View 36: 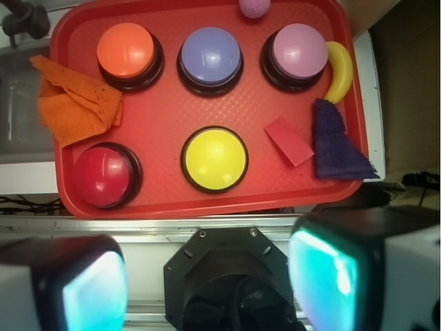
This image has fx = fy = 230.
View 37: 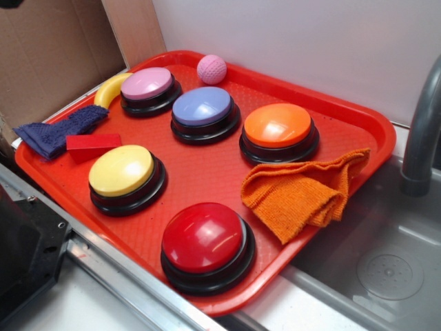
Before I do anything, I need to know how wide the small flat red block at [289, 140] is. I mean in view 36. 3.2 cm
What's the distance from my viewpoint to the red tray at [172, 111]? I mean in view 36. 30.9 cm
